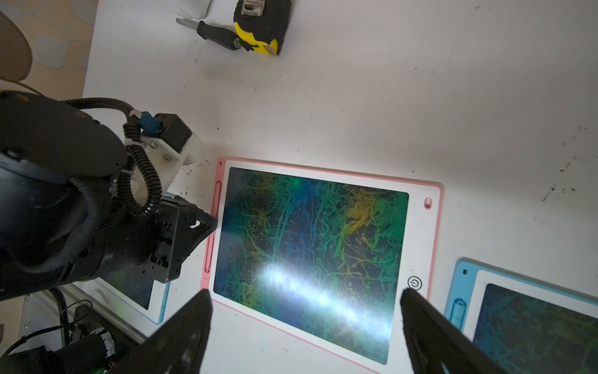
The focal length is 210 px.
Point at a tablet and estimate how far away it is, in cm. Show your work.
Pixel: (322, 240)
Edge pixels: (206, 251), (429, 280)
Size in pixels = sqrt((429 - 206)^2 + (280 - 251)^2) = 225 px
Actual size: about 27.8 cm
Depth = focal length * actual size / size in pixels = 210 * 27.8 / 225 = 25.9 cm
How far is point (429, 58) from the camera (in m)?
0.219
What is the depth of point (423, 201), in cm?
21.4
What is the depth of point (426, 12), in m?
0.223
